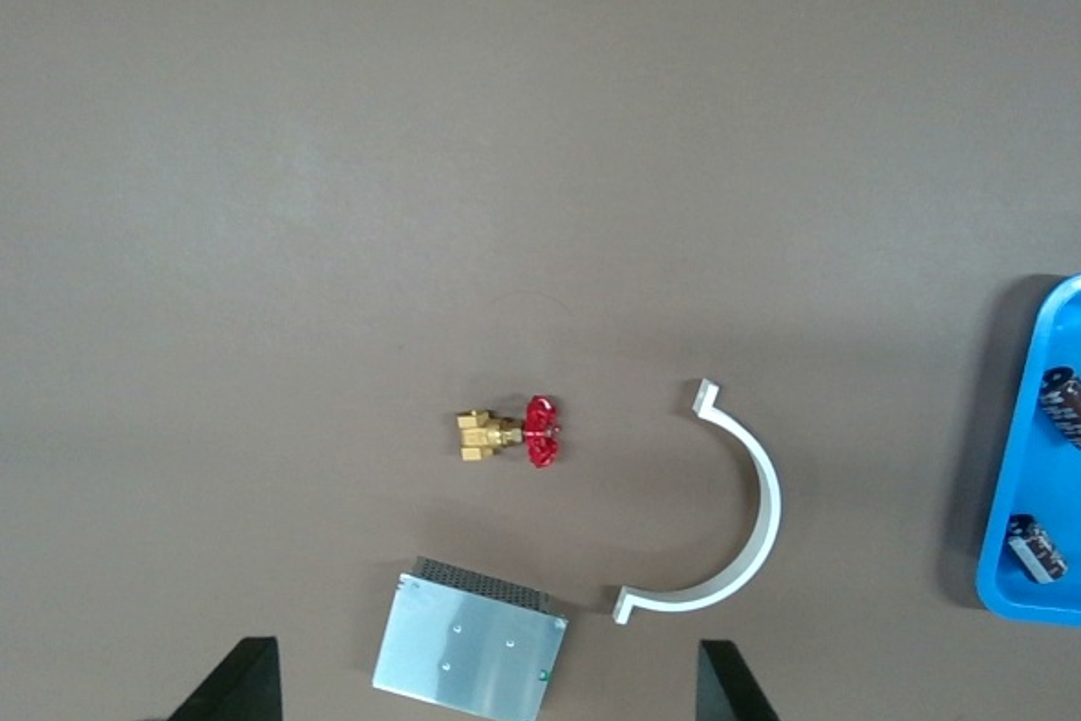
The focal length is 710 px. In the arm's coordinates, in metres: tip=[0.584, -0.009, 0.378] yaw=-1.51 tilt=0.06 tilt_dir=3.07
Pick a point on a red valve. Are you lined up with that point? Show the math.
Red valve: pixel (540, 425)
Going straight down, the gripper lands at: (522, 427)
Error right in the picture ≈ 0.013 m
Error up in the picture ≈ 0.001 m
Picture right, in the arm's axes = (cos(yaw), sin(yaw)) = (cos(-1.51), sin(-1.51)) = (0.061, -0.998)
Picture up, in the arm's axes = (-sin(yaw), cos(yaw)) = (0.998, 0.061)
Move = error right × picture right + error up × picture up = 0.013 × (0.061, -0.998) + 0.001 × (0.998, 0.061) = (0.002, -0.013) m
Goal = tip + move = (0.584, -0.009) + (0.002, -0.013) = (0.586, -0.022) m
Length of the move = √(0.002² + (-0.013)²) = 0.013 m
Lined up (within 0.02 m)? 0.013 < 0.02, so yes
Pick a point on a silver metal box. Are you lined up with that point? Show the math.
Silver metal box: pixel (472, 639)
Going straight down, the gripper lands at: (522, 427)
Error right in the picture ≈ -0.041 m
Error up in the picture ≈ -0.164 m
Picture right, in the arm's axes = (cos(yaw), sin(yaw)) = (cos(-1.51), sin(-1.51)) = (0.061, -0.998)
Picture up, in the arm's axes = (-sin(yaw), cos(yaw)) = (0.998, 0.061)
Move = error right × picture right + error up × picture up = -0.041 × (0.061, -0.998) + (-0.164) × (0.998, 0.061) = (-0.166, 0.031) m
Goal = tip + move = (0.584, -0.009) + (-0.166, 0.031) = (0.418, 0.022) m
Length of the move = √((-0.166)² + 0.031²) = 0.169 m
Lined up (within 0.02 m)? 0.169 ≥ 0.02, so no
